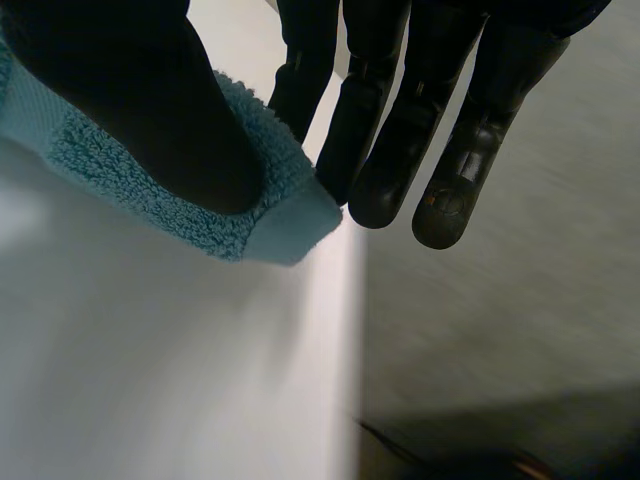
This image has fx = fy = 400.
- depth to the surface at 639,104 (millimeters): 511
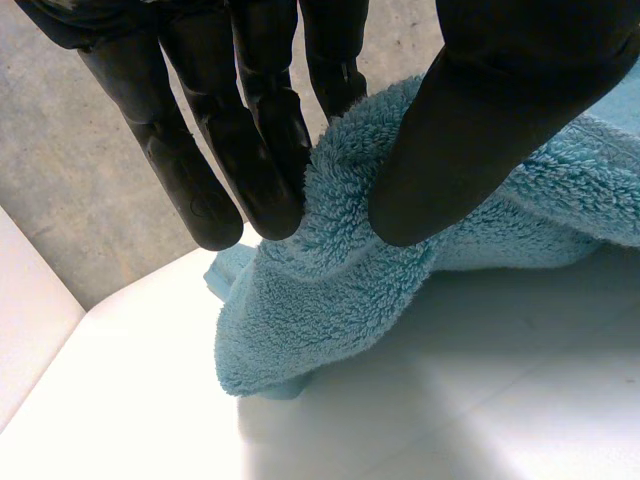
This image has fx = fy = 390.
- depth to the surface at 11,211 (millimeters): 581
